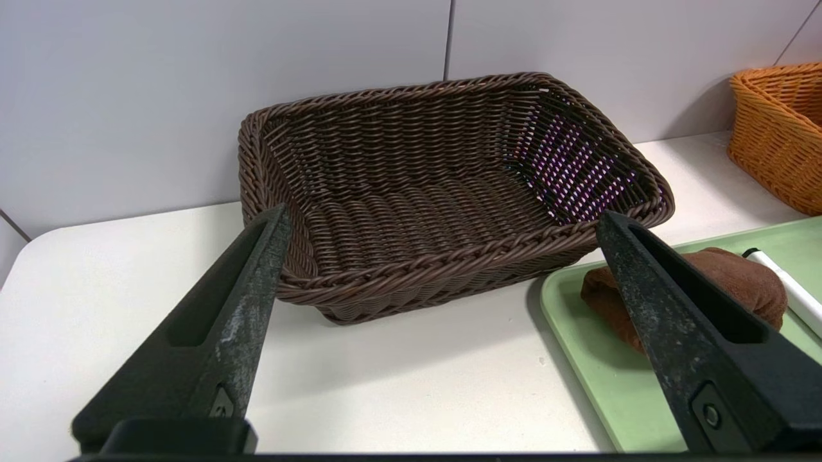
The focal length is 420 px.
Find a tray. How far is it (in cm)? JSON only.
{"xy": [641, 384], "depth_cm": 30.0}
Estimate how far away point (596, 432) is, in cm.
27.8
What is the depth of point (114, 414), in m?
0.06
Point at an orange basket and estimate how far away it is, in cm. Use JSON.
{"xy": [781, 115], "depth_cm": 40.5}
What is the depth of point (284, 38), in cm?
31.6
